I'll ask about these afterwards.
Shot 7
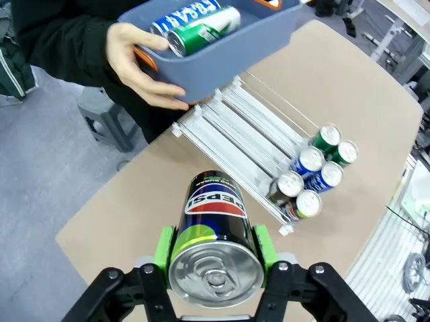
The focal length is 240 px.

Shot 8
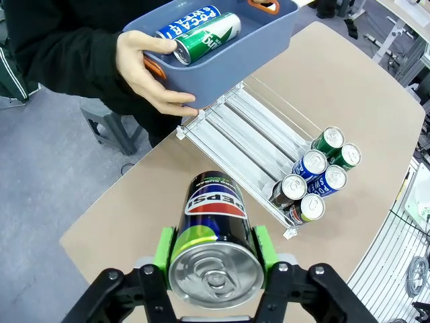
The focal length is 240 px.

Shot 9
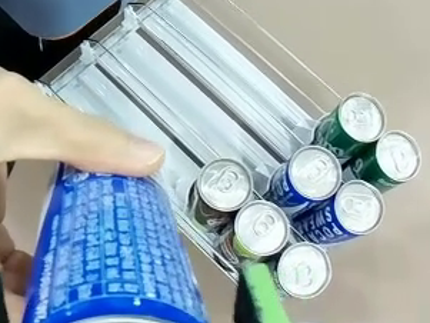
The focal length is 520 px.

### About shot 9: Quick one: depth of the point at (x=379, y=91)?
0.676 meters

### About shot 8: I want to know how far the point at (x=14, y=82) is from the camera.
1.313 meters

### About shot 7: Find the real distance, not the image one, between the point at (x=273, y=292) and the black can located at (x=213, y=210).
0.060 meters

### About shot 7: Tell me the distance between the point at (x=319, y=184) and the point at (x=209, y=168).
0.260 meters

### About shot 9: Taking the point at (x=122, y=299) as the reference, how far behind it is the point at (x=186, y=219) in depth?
0.461 meters

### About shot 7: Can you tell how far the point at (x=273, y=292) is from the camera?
0.085 meters

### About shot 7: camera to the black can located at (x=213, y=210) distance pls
0.133 meters

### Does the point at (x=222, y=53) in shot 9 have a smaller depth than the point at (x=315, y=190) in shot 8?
no

